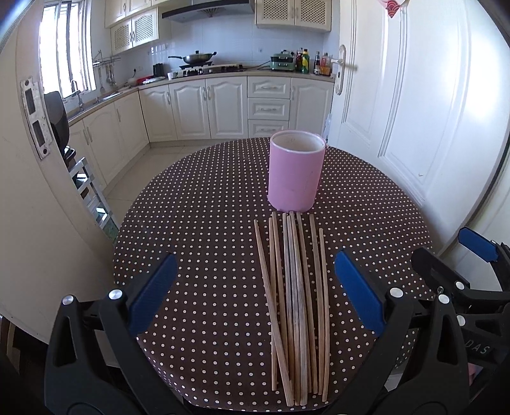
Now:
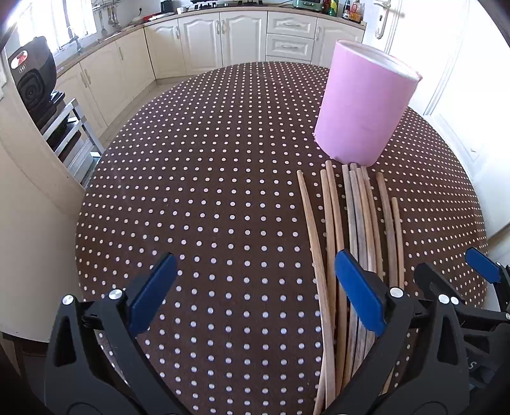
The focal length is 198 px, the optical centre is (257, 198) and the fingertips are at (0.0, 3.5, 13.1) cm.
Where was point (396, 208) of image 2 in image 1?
[321, 235]
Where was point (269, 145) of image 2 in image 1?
[238, 205]
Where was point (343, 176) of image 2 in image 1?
[282, 220]
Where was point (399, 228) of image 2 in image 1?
[323, 248]
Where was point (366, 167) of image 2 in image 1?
[300, 212]
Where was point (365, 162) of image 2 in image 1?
[301, 209]
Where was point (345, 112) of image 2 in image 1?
[278, 182]
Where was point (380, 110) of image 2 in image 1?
[298, 177]
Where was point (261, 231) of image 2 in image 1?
[230, 264]
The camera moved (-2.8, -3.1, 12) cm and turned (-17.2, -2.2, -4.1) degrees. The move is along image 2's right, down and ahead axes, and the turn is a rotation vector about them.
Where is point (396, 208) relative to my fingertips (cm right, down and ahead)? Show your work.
Same point in image 1: (321, 235)
Lens distortion: too large to triangulate
Depth by eye ~ 14.9 cm
Right of the camera ~ 12.8 cm
Down from the camera ~ 1.0 cm
From the fingertips = (right, down, depth) - fingertips = (12.8, 1.0, 14.9) - (0.0, 3.5, 13.1) = (12.8, -2.5, 1.8) cm
Between the fingers? no
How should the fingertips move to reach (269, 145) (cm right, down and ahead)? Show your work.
Same point in image 1: (238, 205)
Lens distortion: small
Corrected for the turn = (238, 205) rotated by (17.2, 2.2, 4.1) degrees = (247, 143)
Shift in x = 247 - 269 = -22 px
Pixels from centre = 247 - 257 = -10 px
Depth = (focal length * move right - pixels from centre * move ahead) / shift = (198 * (-2.8) - (-10) * 12) / (-22) = (-554.4 - (-120)) / (-22) = -434.4 / (-22) = 19.7 cm
Right of the camera ~ 1.3 cm
Down from the camera ~ -5.4 cm
From the fingertips = (right, down, depth) - fingertips = (1.3, -5.4, 19.7) - (0.0, 3.5, 13.1) = (1.3, -8.9, 6.6) cm
Between the fingers? no
